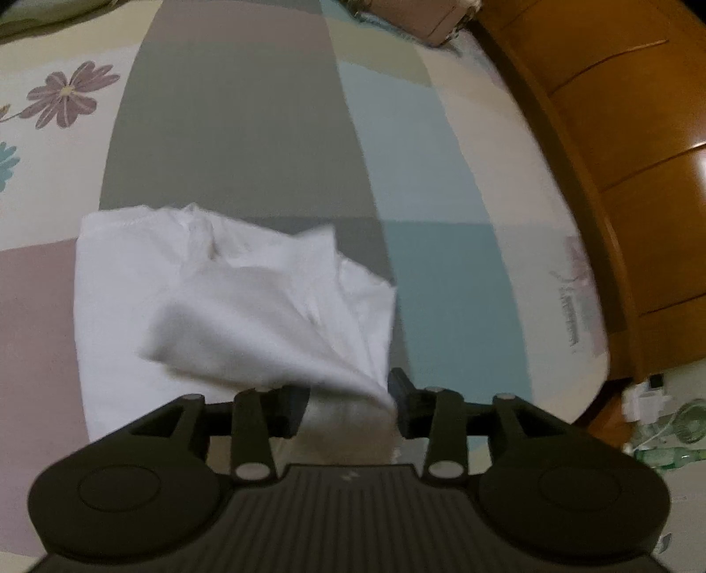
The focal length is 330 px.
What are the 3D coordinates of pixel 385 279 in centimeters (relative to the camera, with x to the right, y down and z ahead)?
(3.0, -1.5, 28.0)

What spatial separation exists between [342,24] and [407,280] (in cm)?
41.4

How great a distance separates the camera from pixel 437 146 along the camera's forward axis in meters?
0.372

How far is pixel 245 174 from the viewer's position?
9.58 inches

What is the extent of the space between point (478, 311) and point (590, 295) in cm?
35.0

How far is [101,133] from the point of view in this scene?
0.189m

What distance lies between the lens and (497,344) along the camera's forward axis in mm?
329

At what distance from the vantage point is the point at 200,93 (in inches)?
9.46

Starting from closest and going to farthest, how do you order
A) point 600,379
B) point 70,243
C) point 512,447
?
point 512,447 → point 70,243 → point 600,379

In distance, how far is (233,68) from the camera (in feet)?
0.865

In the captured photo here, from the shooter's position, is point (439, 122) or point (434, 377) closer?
point (434, 377)

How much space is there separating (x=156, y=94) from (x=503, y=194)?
1.459 ft

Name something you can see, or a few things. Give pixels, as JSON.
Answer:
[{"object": "wooden headboard", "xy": [618, 154]}, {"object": "small fan", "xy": [689, 423]}, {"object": "white garment", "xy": [230, 291]}]

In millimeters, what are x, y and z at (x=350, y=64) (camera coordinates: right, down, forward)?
(1, -301, 347)

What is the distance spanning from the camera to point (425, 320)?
0.950 ft

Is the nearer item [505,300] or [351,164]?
[351,164]

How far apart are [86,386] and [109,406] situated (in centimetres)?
2.1

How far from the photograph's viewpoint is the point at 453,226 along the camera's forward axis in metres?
0.341
